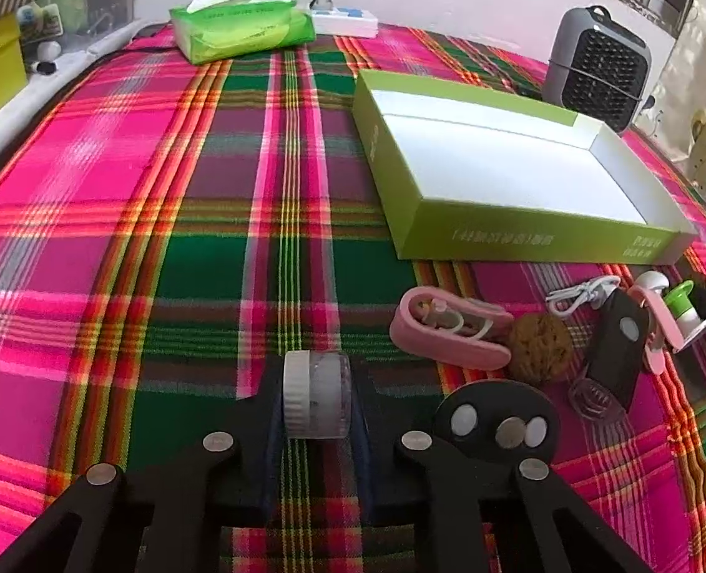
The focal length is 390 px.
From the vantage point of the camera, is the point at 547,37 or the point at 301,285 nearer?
the point at 301,285

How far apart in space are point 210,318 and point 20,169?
0.19m

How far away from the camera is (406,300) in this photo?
0.459 ft

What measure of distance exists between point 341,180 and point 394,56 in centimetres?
26.3

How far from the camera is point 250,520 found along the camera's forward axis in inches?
2.42

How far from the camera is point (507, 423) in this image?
0.11 metres

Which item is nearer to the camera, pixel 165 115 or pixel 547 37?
pixel 165 115

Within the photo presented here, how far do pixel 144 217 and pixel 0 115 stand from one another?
273mm

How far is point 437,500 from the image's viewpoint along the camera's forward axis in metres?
0.06

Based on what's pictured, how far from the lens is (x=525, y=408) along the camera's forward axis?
11.3cm

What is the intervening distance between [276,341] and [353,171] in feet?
0.38

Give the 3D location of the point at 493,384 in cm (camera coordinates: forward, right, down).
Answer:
(11.7, 4.6, 3.2)

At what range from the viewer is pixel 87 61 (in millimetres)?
302

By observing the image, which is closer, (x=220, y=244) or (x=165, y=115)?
(x=220, y=244)

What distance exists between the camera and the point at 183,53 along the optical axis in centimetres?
31.6

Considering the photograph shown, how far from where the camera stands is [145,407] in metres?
0.11

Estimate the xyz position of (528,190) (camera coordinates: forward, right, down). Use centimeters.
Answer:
(23.3, 11.9, -6.2)

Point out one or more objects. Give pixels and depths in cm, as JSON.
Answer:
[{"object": "small white-capped jar", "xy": [316, 394], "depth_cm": 10.5}]
